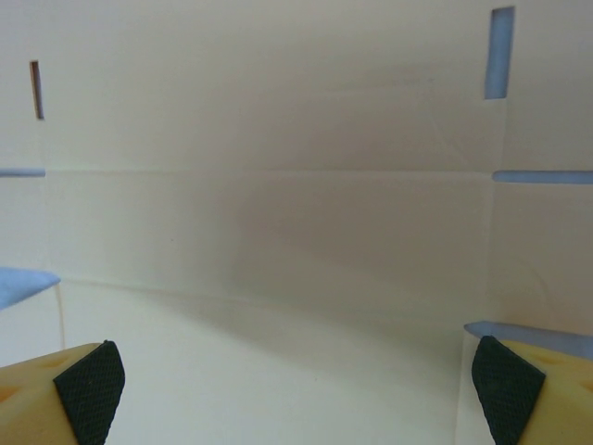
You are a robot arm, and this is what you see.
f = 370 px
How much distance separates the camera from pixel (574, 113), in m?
0.093 metres.
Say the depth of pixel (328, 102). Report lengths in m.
0.111 metres.
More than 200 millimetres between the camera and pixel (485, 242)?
No.
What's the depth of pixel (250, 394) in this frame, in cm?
13.3 centimetres.
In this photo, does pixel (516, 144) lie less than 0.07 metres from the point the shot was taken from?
No.
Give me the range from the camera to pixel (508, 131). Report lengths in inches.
3.8 inches.
